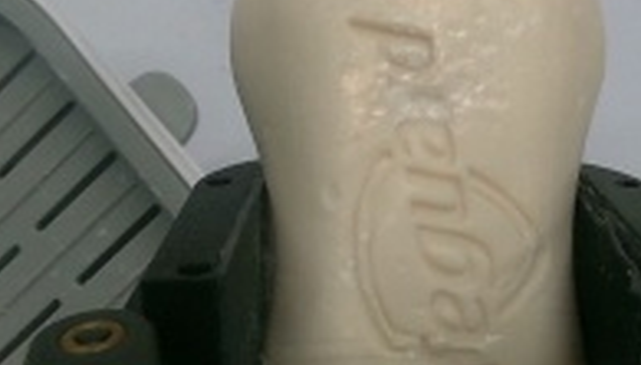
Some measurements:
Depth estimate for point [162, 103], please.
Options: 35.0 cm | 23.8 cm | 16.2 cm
16.2 cm
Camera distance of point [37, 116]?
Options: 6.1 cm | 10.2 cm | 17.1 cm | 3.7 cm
17.1 cm
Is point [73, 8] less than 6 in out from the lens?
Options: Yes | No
No
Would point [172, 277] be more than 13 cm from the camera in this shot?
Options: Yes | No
No
